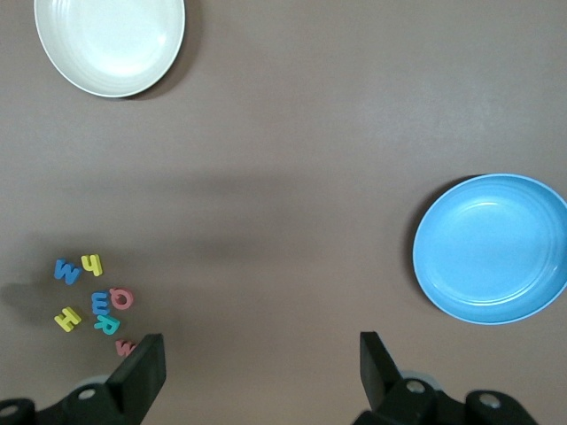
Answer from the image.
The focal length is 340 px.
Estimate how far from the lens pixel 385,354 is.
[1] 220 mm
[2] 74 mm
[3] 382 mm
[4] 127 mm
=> [4] 127 mm
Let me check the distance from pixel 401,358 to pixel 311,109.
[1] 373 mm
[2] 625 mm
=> [1] 373 mm
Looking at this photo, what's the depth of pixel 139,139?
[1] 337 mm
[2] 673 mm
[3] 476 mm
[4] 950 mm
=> [3] 476 mm
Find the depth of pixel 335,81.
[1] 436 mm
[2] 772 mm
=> [1] 436 mm
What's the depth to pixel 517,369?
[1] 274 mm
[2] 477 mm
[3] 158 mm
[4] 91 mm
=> [2] 477 mm
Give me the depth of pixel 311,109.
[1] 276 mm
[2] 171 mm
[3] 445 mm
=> [3] 445 mm
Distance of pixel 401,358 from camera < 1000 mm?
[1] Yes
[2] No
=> [1] Yes
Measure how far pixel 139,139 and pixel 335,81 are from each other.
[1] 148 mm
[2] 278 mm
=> [2] 278 mm
